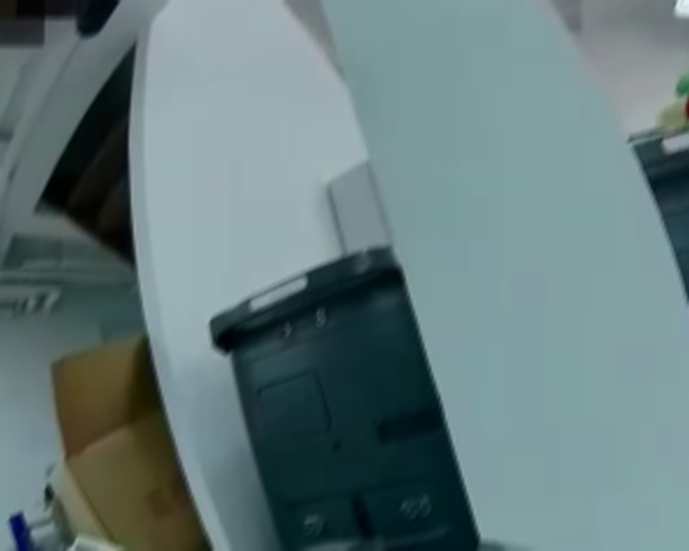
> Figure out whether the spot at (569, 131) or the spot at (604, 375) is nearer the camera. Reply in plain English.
The spot at (604, 375) is nearer.
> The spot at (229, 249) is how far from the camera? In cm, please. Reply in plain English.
Close to 124.7 cm.
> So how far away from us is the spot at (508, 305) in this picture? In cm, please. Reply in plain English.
Somewhere near 25.3 cm.
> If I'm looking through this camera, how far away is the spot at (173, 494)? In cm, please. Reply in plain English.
Around 89.4 cm.
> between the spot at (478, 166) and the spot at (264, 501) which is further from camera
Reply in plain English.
The farther one is the spot at (264, 501).
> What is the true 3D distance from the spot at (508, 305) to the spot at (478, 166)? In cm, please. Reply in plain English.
I'd say 11.9 cm.
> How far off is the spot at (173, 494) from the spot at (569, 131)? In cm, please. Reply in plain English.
About 119.9 cm.
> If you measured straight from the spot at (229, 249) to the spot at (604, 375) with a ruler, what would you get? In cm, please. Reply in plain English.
~120.2 cm
